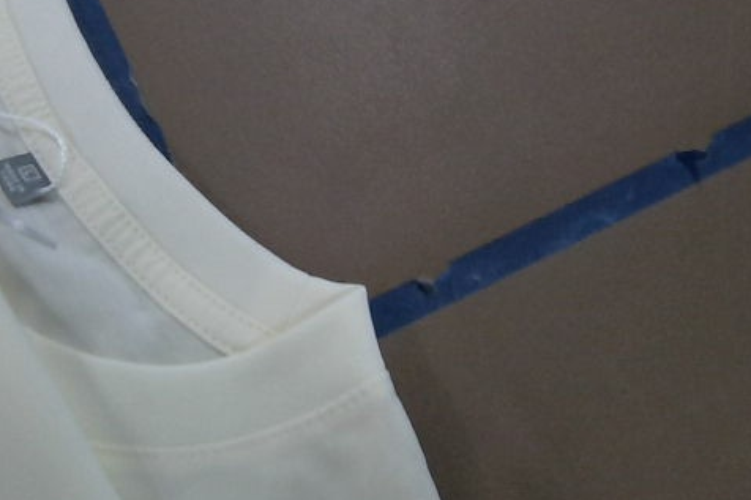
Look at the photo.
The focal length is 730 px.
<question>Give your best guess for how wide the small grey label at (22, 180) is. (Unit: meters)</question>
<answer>0.012 m</answer>
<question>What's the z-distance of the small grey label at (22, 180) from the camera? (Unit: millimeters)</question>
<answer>207 mm</answer>
